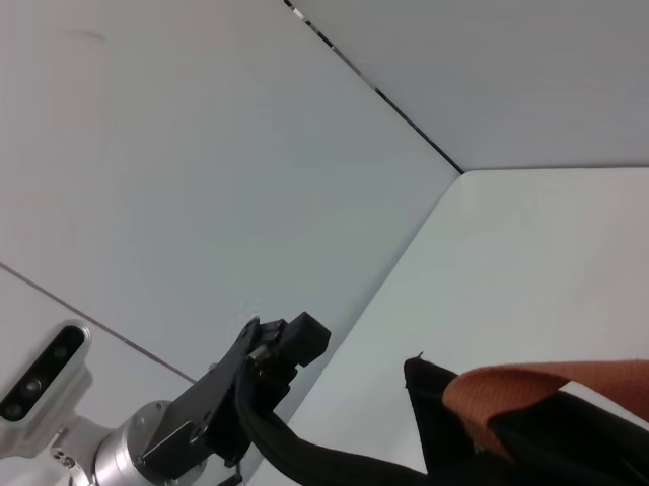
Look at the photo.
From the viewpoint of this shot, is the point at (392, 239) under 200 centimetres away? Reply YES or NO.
YES

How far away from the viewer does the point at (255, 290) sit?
77.6 centimetres

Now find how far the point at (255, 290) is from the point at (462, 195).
29.5 centimetres

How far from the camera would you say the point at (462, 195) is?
80.1 centimetres

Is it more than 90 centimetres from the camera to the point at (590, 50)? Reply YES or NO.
NO

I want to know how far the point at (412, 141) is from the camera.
82.5 centimetres

